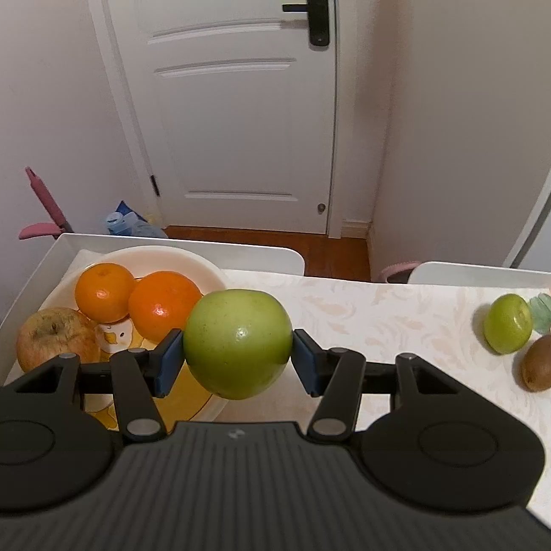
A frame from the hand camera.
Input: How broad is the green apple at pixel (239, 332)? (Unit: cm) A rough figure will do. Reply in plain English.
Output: Width-wise, the green apple at pixel (239, 332) comes in at 4 cm.
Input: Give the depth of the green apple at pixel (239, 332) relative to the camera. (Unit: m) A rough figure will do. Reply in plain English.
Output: The estimated depth of the green apple at pixel (239, 332) from the camera is 0.12 m.
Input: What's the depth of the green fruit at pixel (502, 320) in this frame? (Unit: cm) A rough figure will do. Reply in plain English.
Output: Relative to the camera, the green fruit at pixel (502, 320) sits at a depth of 20 cm.
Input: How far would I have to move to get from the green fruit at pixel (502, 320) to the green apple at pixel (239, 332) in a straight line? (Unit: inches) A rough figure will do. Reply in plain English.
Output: The green fruit at pixel (502, 320) and the green apple at pixel (239, 332) sit about 10 in from each other.
